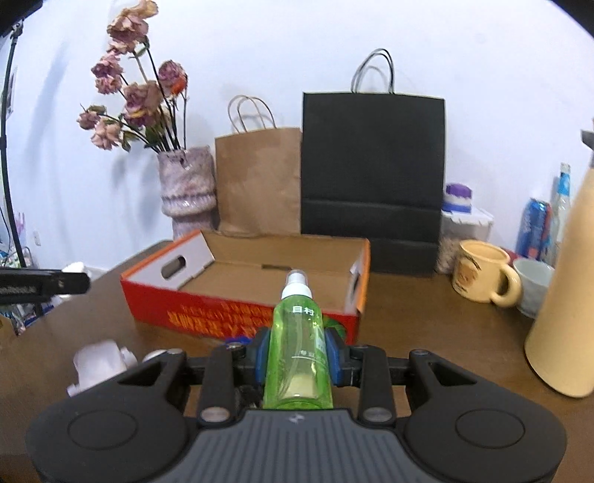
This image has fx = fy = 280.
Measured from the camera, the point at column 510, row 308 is 363 mm away.
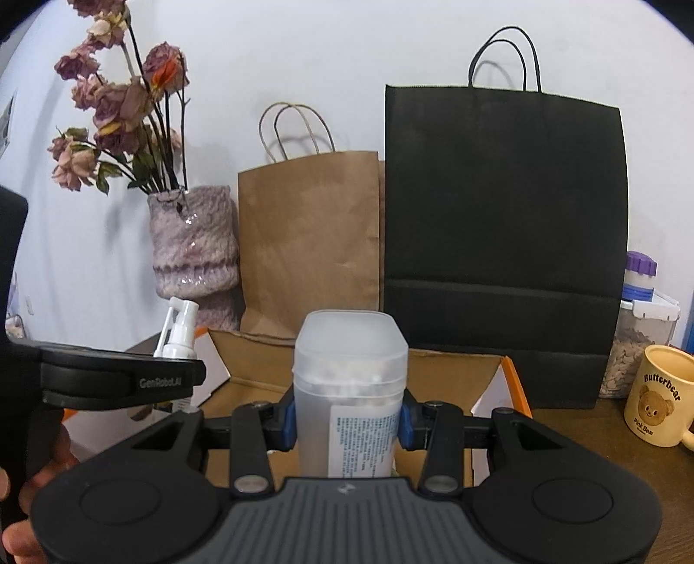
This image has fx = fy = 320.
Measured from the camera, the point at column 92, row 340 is 745 mm away.
